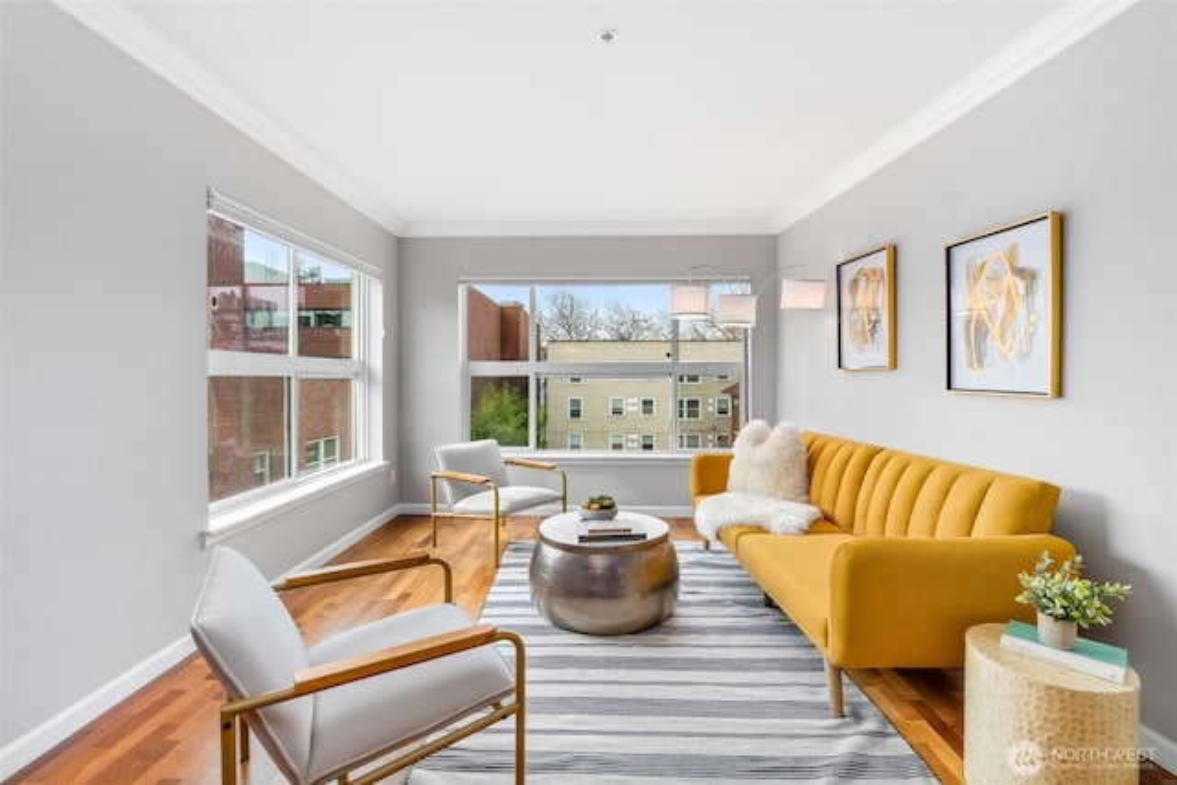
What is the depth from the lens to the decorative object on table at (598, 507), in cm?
318.5
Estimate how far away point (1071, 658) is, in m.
1.68
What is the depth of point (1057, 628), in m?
1.70
